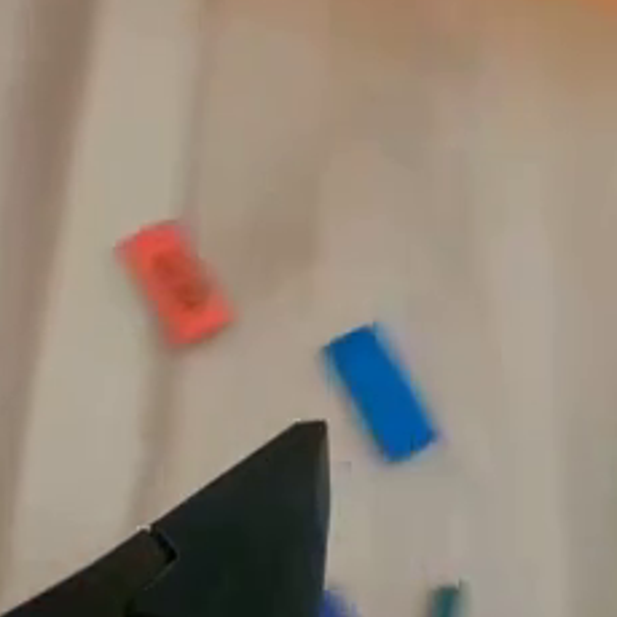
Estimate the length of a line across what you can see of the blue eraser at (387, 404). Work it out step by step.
Real span ≈ 5.0 cm
Edge pixels: (346, 333), (415, 454)
Span in the image = √((415 − 346)² + (454 − 333)²) = 139 px
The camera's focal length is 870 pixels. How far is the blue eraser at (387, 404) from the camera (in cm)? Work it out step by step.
Distance = focal length × real span / span in the image = 870 × 5.0 / 139 = 31.3 cm
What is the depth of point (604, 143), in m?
0.372
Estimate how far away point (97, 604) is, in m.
0.061
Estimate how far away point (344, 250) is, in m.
0.332
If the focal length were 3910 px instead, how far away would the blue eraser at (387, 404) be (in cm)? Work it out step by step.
Distance = focal length × real span / span in the image = 3910 × 5.0 / 139 = 140.6 cm
